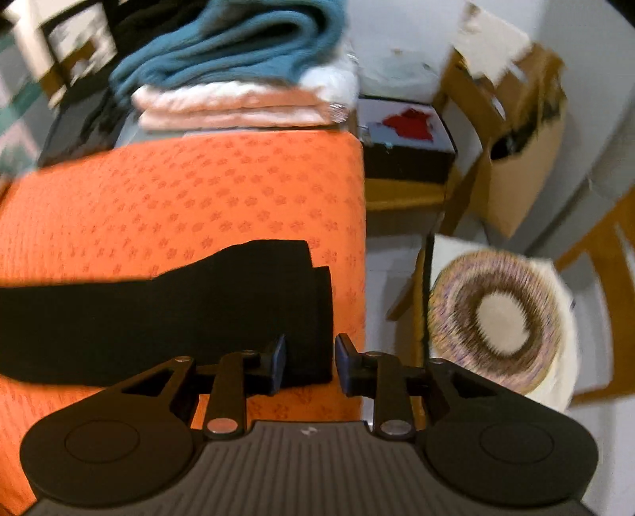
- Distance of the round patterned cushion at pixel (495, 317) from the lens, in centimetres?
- about 52.1cm
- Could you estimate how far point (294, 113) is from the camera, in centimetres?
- about 28.6cm
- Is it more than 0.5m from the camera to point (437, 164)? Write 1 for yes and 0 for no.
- 1
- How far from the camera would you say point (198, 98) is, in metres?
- about 0.271m
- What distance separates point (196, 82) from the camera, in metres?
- about 0.264m
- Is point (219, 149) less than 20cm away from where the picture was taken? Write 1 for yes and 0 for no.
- 0
